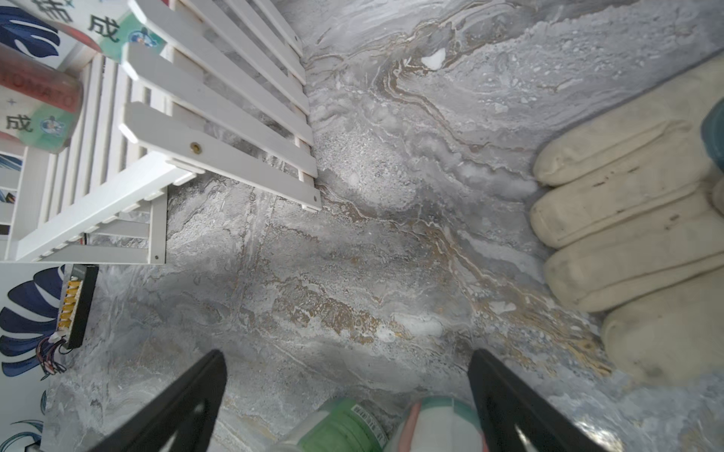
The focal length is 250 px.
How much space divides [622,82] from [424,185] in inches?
5.64

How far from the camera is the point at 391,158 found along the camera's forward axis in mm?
245

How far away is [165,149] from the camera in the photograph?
0.13 metres

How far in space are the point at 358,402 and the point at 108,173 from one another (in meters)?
0.28

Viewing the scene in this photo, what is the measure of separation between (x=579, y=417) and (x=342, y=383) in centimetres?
16.9

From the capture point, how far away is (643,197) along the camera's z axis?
15.1cm

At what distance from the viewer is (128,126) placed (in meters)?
0.12

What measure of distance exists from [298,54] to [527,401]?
356mm

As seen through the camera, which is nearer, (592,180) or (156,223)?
(592,180)

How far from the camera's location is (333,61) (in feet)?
0.97

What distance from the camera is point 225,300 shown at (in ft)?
1.03

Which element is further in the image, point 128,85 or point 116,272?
point 116,272

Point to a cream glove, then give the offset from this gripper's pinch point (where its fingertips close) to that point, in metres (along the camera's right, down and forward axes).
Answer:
[627, 219], offset (0.168, -0.052, 0.058)

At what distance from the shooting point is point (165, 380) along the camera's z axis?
1.116ft

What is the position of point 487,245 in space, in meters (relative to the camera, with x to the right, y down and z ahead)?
(0.106, 0.018, 0.196)

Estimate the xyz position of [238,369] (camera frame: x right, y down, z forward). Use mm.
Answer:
(-127, 157, 288)

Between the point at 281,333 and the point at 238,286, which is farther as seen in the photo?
the point at 238,286

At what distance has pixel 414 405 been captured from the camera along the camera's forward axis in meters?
0.20
